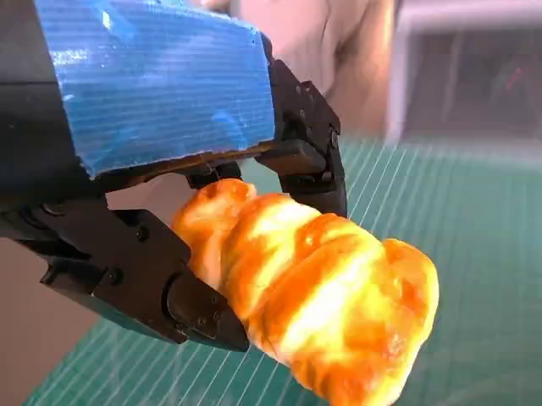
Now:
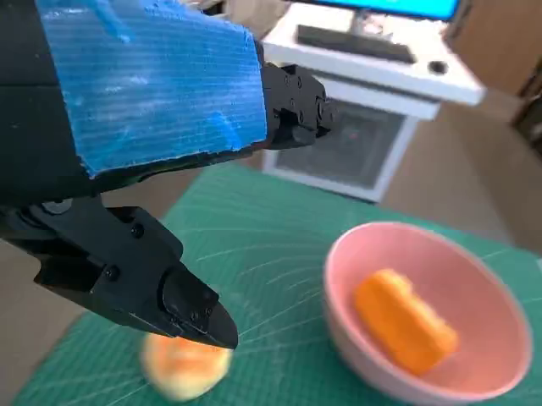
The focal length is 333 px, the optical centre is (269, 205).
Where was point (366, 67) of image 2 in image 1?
out of view
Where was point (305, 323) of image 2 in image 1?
out of view
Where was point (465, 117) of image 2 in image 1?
out of view
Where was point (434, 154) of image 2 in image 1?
out of view
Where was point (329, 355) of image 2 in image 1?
out of view
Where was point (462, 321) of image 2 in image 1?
out of view
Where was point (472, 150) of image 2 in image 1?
out of view
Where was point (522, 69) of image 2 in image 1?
out of view
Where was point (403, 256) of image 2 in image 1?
out of view
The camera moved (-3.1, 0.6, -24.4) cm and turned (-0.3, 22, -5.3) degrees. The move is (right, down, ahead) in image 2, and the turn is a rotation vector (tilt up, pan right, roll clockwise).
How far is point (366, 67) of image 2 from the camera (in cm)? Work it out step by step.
Match in image 1: out of view, so can't triangulate
Depth ≈ 88.6 cm
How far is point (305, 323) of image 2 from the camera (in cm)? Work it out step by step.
Match in image 1: out of view, so can't triangulate
Depth ≈ 37.9 cm
